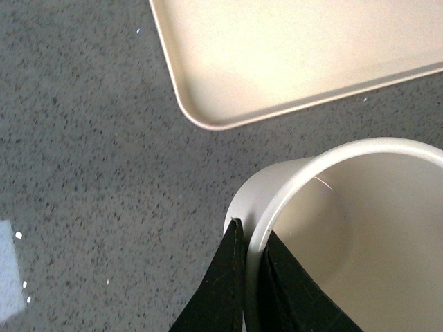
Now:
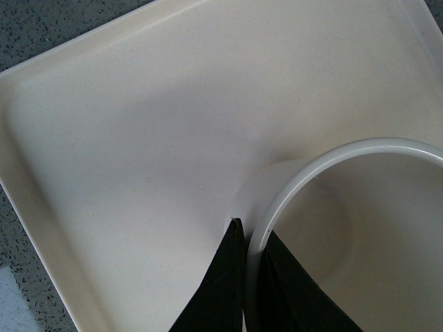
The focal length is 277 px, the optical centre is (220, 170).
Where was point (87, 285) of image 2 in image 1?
[178, 56]
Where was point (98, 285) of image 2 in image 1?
[185, 58]
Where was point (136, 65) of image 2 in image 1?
out of view
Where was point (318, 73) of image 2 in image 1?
out of view
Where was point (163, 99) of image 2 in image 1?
out of view
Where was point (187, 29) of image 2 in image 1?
out of view
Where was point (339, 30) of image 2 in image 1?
out of view
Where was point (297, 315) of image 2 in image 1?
on the gripper
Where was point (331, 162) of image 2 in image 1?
moved
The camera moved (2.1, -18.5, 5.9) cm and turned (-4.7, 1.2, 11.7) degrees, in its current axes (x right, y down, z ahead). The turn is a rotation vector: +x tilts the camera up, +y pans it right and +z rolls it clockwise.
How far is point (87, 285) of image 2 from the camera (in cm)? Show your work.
In image 1: (178, 56)
Lens distortion: small
Corrected for the turn = (178, 56) rotated by (4.7, -1.2, -11.7) degrees = (145, 40)
Disparity in y = 40 - 285 = -245 px
Pixels from centre = 40 - 170 = -130 px
Depth = (focal length · move down - pixels from centre · move ahead) / disparity = (277 · (-18.5) - (-130) · 5.9) / (-245) = (-5124.5 - (-767)) / (-245) = -4357.5 / (-245) = 17.8 cm
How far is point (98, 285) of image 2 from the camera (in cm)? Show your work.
In image 1: (185, 58)
Lens distortion: small
Corrected for the turn = (185, 58) rotated by (4.7, -1.2, -11.7) degrees = (152, 41)
Disparity in y = 41 - 285 = -244 px
Pixels from centre = 41 - 170 = -129 px
Depth = (focal length · move down - pixels from centre · move ahead) / disparity = (277 · (-18.5) - (-129) · 5.9) / (-244) = (-5124.5 - (-761.1)) / (-244) = -4363.4 / (-244) = 17.9 cm
